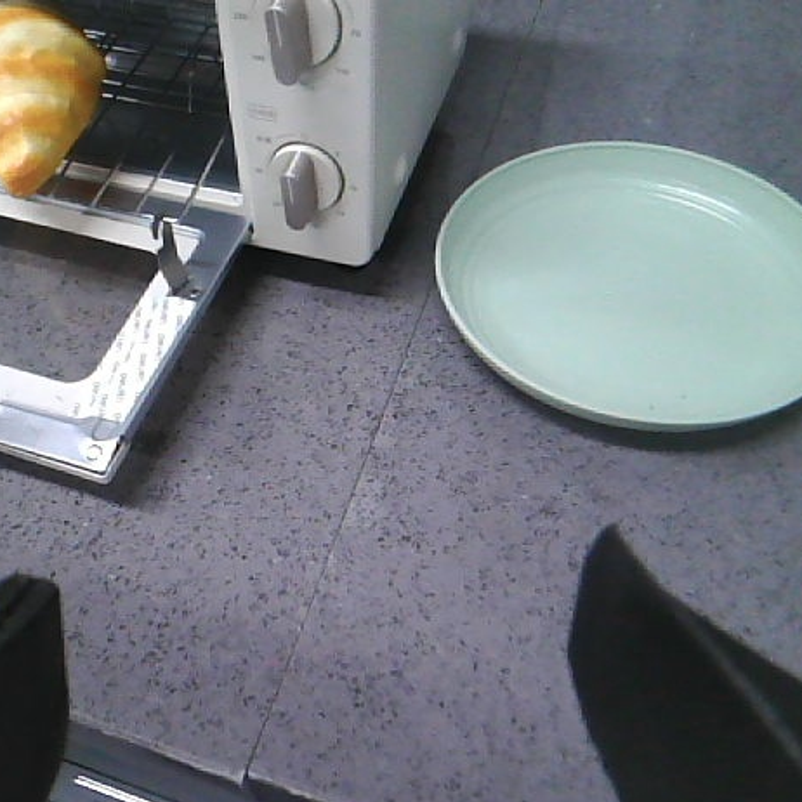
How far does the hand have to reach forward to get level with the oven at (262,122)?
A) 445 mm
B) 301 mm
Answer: B
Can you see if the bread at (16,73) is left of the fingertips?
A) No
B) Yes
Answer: B
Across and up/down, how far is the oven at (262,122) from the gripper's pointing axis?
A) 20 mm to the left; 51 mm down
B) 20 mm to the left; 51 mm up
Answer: B
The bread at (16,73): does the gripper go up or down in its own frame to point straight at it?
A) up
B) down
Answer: A
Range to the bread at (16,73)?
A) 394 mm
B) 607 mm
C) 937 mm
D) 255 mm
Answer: A
